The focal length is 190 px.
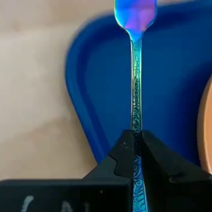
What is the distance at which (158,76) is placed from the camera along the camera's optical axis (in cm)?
22.9

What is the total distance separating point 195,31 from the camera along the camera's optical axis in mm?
260

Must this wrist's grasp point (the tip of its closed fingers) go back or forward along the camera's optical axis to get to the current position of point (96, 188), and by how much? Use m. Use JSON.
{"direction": "back", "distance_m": 0.074}

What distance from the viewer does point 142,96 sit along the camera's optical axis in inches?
8.58

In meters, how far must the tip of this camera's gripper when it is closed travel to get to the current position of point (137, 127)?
0.011

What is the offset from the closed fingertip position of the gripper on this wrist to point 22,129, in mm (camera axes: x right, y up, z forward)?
(-91, -1, 65)

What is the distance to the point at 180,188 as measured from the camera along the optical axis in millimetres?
47

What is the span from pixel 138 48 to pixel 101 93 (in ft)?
0.320

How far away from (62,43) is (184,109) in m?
0.162

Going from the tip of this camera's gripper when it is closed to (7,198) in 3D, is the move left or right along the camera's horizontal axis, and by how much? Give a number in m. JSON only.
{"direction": "left", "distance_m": 0.035}

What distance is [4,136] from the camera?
0.553ft

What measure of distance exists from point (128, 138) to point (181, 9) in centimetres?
21.3

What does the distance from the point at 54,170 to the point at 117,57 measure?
0.133m

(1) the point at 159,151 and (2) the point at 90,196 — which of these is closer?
(2) the point at 90,196

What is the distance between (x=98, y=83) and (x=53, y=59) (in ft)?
0.164

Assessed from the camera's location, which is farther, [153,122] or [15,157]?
[153,122]

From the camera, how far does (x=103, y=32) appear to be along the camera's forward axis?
0.199m

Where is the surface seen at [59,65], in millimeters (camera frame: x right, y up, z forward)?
(-45, 40, 192)

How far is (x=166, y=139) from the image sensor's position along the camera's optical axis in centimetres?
22.1

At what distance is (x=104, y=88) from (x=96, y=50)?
4.2 cm

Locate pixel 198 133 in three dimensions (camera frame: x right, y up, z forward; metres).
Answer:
(0.104, -0.031, 0.207)

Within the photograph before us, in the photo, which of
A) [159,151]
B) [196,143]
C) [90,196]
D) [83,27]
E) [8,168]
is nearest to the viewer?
[90,196]

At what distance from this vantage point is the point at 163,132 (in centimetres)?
22.3

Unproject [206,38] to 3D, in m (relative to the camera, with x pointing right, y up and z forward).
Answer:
(0.145, 0.097, 0.265)

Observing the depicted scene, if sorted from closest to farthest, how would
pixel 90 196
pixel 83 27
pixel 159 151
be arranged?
1. pixel 90 196
2. pixel 159 151
3. pixel 83 27

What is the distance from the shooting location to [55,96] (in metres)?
0.187
